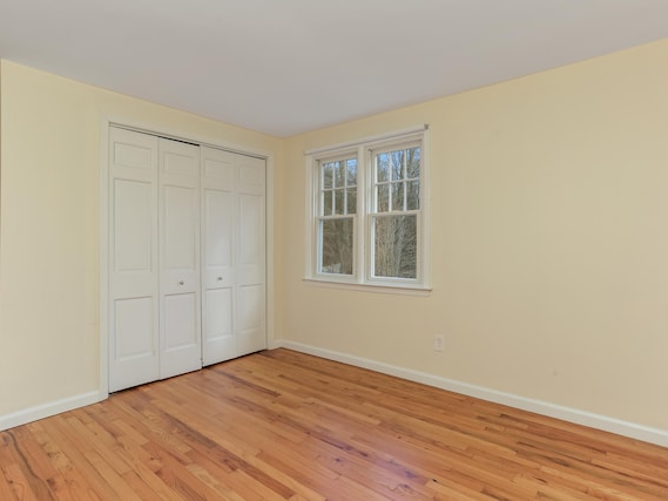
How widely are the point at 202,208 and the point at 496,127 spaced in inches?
107

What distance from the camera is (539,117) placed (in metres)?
2.63

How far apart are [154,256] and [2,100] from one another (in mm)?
1443

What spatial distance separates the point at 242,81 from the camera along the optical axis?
2.85m

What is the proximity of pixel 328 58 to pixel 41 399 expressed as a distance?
3.08m

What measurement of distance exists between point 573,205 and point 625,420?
141 cm

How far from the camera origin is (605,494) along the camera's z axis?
1.77 meters

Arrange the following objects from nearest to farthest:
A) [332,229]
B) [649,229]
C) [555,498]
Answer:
1. [555,498]
2. [649,229]
3. [332,229]

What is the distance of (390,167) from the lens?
360 centimetres

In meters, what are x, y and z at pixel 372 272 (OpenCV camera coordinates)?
(0.39, 0.22, 3.71)

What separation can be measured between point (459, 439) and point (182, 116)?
11.3 ft

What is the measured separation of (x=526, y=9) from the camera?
6.29 feet

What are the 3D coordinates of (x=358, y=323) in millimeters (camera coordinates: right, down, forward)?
(250, 723, 3725)

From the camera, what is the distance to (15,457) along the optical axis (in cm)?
222

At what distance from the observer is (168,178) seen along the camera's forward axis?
11.3 ft

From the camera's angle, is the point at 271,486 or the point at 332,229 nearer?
the point at 271,486

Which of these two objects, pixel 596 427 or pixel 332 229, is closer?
pixel 596 427

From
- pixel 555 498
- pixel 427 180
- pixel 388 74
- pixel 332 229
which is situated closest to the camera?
pixel 555 498

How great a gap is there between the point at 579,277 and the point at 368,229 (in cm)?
184

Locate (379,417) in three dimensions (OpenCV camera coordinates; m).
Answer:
(0.32, 1.17, 2.62)

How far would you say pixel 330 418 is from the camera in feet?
8.59

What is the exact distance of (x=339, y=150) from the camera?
12.7ft

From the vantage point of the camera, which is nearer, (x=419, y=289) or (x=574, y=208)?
(x=574, y=208)
